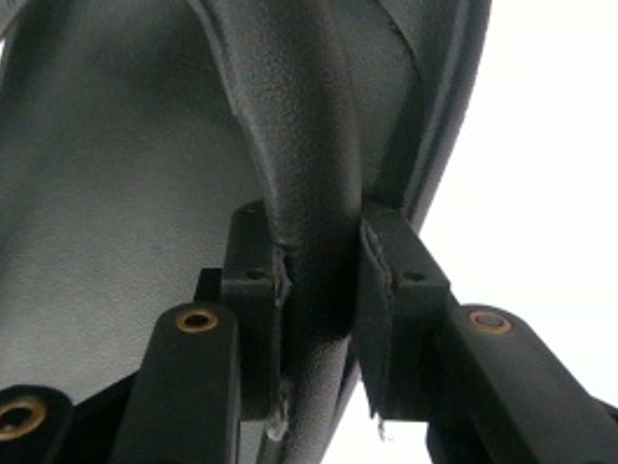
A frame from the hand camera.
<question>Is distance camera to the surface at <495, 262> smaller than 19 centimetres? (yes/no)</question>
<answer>No</answer>
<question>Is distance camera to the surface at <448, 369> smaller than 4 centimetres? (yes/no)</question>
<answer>No</answer>
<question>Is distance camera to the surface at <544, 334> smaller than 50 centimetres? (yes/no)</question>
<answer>Yes</answer>
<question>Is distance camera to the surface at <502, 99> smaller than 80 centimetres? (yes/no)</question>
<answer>Yes</answer>
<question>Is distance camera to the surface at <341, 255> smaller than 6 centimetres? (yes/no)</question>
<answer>No</answer>
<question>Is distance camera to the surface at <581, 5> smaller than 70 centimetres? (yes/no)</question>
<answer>Yes</answer>
